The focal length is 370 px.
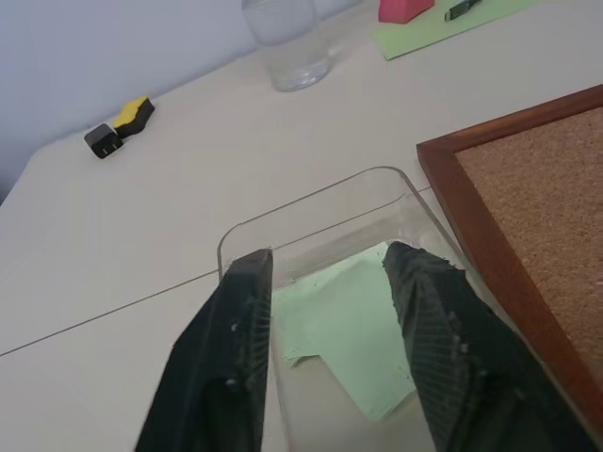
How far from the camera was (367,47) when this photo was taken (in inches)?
17.07

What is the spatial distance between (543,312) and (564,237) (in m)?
0.044

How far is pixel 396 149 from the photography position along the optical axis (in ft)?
0.931

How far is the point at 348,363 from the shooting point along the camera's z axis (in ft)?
0.608

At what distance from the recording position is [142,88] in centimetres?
56.3

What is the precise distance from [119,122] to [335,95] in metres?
0.300

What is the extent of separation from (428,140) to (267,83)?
10.58 inches

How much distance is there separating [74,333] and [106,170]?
0.257 m

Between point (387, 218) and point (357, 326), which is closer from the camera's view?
point (357, 326)

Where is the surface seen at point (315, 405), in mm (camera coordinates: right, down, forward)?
(7, 86, 178)

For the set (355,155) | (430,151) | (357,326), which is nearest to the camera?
(357,326)

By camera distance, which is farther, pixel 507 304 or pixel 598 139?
pixel 598 139

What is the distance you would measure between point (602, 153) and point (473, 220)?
8.2cm

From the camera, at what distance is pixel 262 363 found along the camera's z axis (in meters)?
0.075

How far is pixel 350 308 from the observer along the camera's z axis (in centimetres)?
20.5

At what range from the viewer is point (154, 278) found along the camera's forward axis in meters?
0.293

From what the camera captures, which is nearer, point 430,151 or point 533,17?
point 430,151

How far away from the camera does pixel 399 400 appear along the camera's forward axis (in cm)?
16.4

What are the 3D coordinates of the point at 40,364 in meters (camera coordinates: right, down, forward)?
(-0.196, 0.104, 0.276)

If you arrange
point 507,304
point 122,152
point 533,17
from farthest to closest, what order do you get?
point 122,152 → point 533,17 → point 507,304

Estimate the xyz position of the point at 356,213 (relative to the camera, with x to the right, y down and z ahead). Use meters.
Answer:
(0.038, -0.010, 0.255)

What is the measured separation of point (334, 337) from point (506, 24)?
35.3 centimetres

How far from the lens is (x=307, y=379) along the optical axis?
0.188 metres
